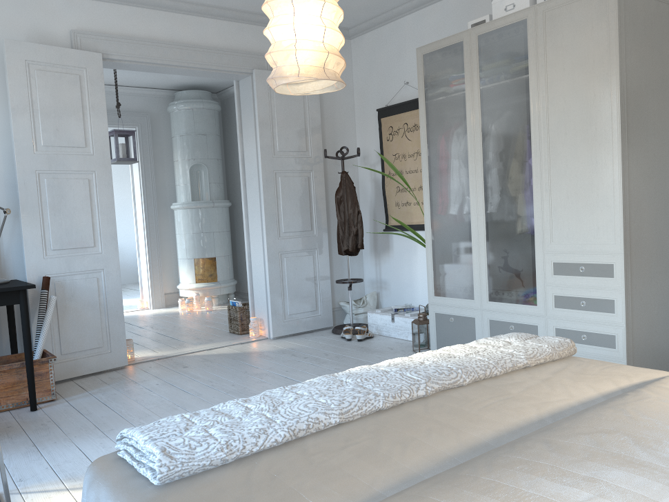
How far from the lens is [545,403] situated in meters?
1.53

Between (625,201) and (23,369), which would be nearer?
(625,201)

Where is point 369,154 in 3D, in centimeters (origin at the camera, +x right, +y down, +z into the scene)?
(33, -93, 588)

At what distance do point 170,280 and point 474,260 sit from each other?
16.7 feet

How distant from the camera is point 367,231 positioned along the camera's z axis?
600cm

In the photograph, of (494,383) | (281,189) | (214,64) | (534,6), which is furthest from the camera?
(281,189)

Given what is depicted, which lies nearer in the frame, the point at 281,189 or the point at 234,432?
the point at 234,432

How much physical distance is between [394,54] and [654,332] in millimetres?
3279

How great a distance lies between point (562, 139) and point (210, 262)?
5207 mm

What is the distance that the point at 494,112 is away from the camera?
6.37 meters

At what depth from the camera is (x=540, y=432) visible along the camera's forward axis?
123 cm

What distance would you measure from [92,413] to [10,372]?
24.0 inches

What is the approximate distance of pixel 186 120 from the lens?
7.64 m

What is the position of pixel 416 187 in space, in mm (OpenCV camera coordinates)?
(714, -551, 5363)

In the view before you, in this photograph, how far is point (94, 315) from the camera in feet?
14.6

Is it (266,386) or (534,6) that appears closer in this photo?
(534,6)

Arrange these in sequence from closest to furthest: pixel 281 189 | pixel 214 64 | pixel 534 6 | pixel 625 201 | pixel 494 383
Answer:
pixel 494 383 → pixel 625 201 → pixel 534 6 → pixel 214 64 → pixel 281 189

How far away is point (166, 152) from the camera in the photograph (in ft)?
26.3

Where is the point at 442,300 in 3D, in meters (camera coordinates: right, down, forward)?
(0.75, 0.35, 4.24)

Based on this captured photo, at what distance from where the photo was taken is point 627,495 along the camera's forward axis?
918 millimetres

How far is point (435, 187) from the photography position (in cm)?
689

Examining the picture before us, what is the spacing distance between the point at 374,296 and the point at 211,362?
185cm

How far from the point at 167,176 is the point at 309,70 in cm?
599
